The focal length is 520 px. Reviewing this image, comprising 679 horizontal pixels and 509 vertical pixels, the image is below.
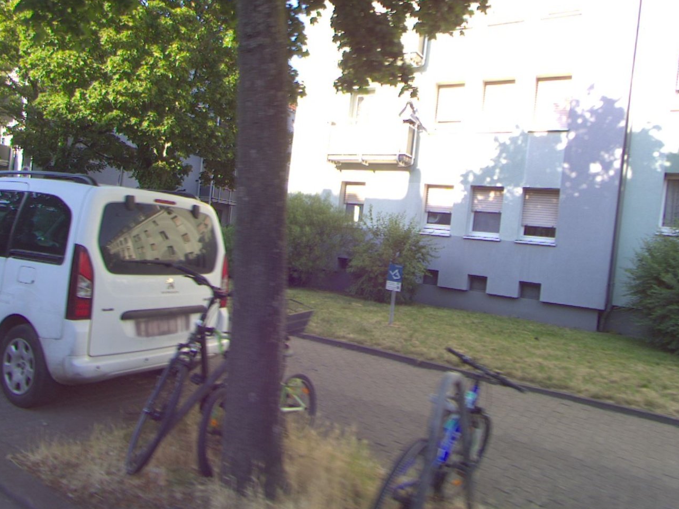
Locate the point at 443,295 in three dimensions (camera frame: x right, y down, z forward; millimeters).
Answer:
(2859, 1091, 14271)

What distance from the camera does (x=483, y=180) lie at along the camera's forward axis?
538 inches

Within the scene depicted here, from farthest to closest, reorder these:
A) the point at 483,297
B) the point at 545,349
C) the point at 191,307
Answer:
the point at 483,297 > the point at 545,349 > the point at 191,307

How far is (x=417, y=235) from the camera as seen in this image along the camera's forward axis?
42.5 feet

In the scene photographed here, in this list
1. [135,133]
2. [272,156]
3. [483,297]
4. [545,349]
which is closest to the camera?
[272,156]

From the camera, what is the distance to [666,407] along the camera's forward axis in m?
5.77

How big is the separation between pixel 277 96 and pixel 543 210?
11.5 meters

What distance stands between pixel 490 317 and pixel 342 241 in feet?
13.8

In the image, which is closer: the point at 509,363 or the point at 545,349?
the point at 509,363

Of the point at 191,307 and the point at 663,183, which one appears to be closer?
the point at 191,307

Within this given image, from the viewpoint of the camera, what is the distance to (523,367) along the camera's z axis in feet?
23.0

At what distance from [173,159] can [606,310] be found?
15076 mm

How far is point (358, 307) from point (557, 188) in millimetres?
5705

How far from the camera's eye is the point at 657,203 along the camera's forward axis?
464 inches

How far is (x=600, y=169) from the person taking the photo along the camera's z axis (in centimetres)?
1211

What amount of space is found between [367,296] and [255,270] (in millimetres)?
10063

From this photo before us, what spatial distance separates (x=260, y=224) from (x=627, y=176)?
11.8m

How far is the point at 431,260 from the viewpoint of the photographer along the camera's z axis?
47.0 feet

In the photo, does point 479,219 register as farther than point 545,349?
Yes

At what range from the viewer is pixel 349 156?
15296 millimetres

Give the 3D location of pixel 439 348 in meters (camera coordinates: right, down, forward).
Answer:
(1.50, 1.35, 7.75)

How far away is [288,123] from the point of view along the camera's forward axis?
3.03m

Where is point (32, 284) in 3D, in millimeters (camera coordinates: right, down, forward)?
(-2352, 225, 4077)
